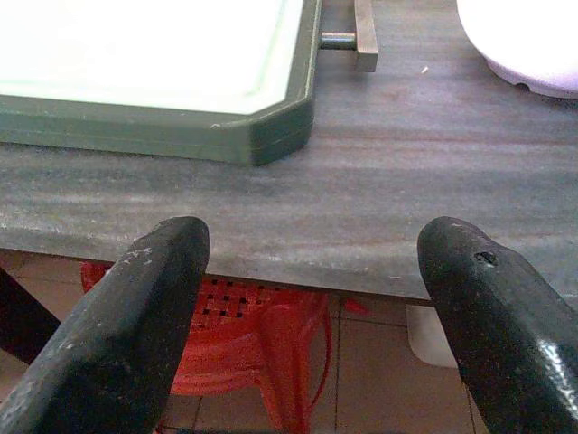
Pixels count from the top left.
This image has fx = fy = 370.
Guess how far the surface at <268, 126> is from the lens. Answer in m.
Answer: 0.146m.
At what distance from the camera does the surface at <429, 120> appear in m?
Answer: 0.184m.
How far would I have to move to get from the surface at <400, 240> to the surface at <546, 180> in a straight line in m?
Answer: 0.078m.
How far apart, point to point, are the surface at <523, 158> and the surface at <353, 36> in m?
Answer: 0.111m.
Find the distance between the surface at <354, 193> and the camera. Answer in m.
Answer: 0.151m.
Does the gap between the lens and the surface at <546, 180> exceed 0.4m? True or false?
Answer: False.
